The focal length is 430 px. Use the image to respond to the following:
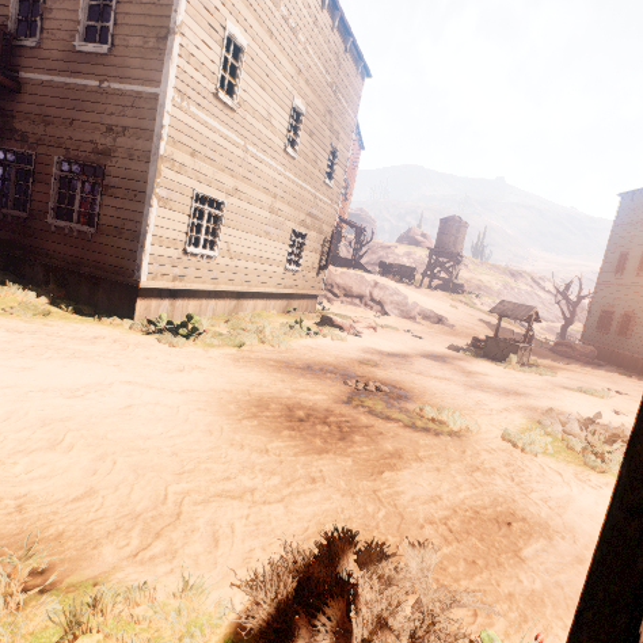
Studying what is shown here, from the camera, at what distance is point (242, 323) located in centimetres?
1244

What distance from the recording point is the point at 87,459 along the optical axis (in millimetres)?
4078

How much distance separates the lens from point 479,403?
8.98 metres

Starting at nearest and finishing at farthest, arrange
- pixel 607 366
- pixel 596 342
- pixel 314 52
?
pixel 314 52
pixel 607 366
pixel 596 342

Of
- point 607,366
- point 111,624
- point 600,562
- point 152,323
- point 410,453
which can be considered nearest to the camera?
point 600,562

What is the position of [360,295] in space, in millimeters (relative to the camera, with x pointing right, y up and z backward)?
(2448, 1571, -26488)

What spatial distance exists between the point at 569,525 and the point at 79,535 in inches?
179

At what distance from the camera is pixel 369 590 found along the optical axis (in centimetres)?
255

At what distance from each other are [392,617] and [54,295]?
10.5 metres

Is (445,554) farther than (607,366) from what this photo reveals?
No

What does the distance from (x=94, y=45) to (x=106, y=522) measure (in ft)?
34.4

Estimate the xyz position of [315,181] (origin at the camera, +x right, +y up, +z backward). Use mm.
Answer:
(-177, 5560, -17552)

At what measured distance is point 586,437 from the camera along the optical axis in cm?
678

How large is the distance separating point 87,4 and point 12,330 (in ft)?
24.4

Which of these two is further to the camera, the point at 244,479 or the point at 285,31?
the point at 285,31

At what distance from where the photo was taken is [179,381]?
22.2 ft

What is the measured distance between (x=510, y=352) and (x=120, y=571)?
1623 cm

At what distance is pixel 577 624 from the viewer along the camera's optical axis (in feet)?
3.08

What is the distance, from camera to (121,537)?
3102 mm

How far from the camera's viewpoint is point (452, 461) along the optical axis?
555 cm

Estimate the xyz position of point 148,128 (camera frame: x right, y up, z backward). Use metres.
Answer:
(-3.64, 4.10, -9.69)

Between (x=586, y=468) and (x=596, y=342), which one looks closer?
(x=586, y=468)

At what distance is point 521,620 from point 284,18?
589 inches
